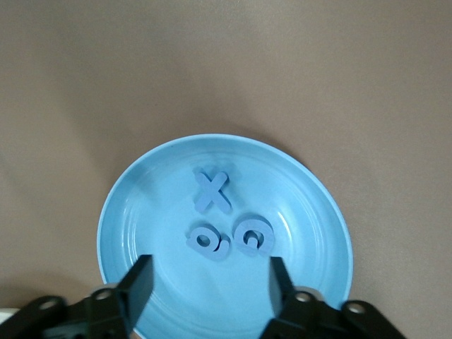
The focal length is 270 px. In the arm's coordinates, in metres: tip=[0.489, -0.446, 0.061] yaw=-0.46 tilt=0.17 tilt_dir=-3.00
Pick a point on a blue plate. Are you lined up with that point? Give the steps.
Blue plate: pixel (209, 296)
Going straight down, the gripper lands at: (225, 235)
Error right in the image ≈ -0.015 m
Error up in the image ≈ -0.059 m
Image right, in the arm's axes = (cos(yaw), sin(yaw)) = (cos(-0.46), sin(-0.46)) = (0.896, -0.444)
Image up, in the arm's axes = (-sin(yaw), cos(yaw)) = (0.444, 0.896)
Move = error right * image right + error up * image up = -0.015 * (0.896, -0.444) + (-0.059) * (0.444, 0.896) = (-0.040, -0.046) m
Target = tip + move = (0.489, -0.446) + (-0.040, -0.046) = (0.449, -0.492) m
Distance to move = sqrt((-0.040)^2 + (-0.046)^2) = 0.061 m
Lined up (within 0.02 m)? 0.061 >= 0.02, so no
